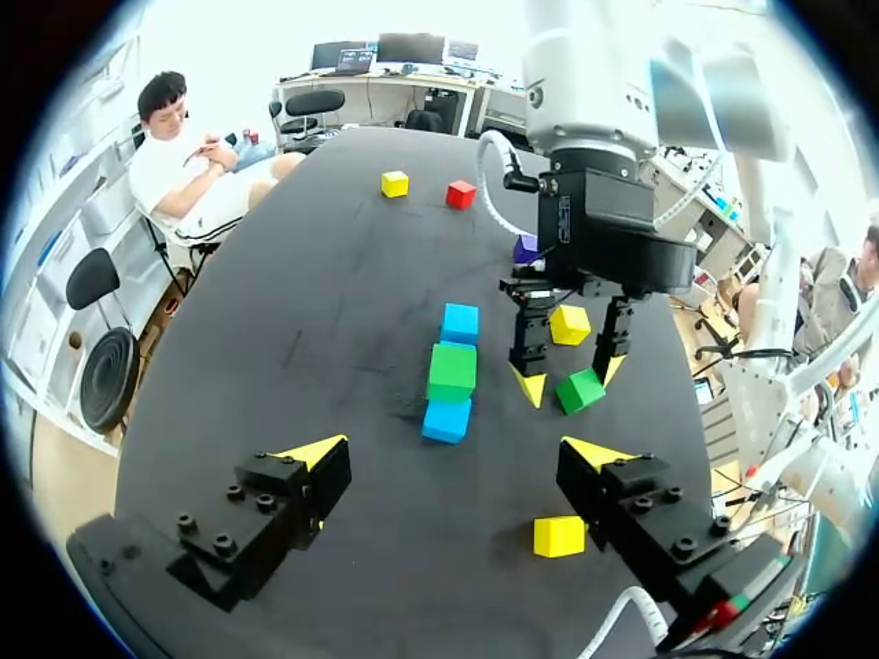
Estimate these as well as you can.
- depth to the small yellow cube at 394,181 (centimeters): 37.0
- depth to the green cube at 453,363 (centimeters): 19.4
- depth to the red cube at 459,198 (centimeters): 38.5
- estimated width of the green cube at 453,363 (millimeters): 31
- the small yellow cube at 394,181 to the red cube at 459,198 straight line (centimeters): 9.7
